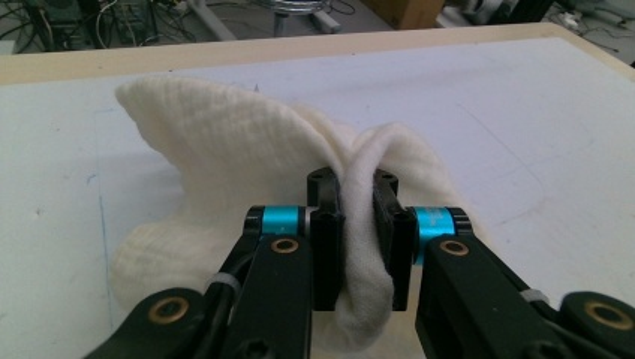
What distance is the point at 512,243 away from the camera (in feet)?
0.785

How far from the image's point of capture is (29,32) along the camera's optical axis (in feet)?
4.059

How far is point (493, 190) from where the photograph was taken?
0.272 m

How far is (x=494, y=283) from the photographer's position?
59mm

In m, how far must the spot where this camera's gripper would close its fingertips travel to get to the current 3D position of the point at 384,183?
0.019

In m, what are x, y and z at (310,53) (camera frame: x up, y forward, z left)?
(0.145, 0.372, 0.008)

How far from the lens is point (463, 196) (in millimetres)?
261

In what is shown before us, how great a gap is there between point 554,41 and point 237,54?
0.504 meters

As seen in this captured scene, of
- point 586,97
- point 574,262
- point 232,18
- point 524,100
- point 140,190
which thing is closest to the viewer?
point 140,190

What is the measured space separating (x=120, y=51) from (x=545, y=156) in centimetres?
43.7

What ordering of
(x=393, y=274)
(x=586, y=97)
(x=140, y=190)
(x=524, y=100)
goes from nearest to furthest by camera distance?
1. (x=393, y=274)
2. (x=140, y=190)
3. (x=524, y=100)
4. (x=586, y=97)

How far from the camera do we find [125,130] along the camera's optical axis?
0.806 ft

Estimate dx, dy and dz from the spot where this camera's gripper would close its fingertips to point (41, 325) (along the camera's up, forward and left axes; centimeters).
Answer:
(-6.4, 4.4, 14.4)

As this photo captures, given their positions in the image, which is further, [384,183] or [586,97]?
[586,97]

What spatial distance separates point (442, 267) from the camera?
0.064 metres

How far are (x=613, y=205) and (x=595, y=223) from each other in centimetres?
3.9

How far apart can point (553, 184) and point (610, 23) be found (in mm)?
3502

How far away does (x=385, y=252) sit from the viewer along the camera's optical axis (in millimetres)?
83

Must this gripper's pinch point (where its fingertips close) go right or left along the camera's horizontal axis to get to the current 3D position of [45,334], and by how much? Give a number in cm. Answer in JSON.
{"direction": "left", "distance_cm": 14.0}

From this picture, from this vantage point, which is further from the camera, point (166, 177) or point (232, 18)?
point (232, 18)

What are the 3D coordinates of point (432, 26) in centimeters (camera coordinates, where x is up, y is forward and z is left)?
(94.9, 199.7, -70.5)

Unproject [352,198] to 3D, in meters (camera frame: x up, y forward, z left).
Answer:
(-0.005, 0.095, -0.010)

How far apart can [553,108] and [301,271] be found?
17.12 inches

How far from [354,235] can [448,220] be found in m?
0.024

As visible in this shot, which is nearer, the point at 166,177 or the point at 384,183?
the point at 384,183

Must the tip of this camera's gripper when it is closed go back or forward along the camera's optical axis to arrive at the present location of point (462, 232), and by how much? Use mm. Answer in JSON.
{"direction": "back", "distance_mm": 35}

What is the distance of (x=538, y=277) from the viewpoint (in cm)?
22.4
